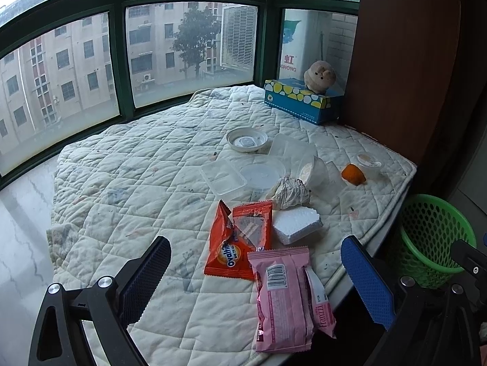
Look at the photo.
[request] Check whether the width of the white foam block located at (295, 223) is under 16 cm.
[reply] Yes
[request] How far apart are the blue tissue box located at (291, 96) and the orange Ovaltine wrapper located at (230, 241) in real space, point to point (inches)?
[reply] 19.3 in
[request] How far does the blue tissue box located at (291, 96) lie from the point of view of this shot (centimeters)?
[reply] 59.6 cm
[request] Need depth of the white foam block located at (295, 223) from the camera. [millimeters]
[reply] 269 mm
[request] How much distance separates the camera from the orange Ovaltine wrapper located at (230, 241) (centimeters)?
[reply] 26.3 cm
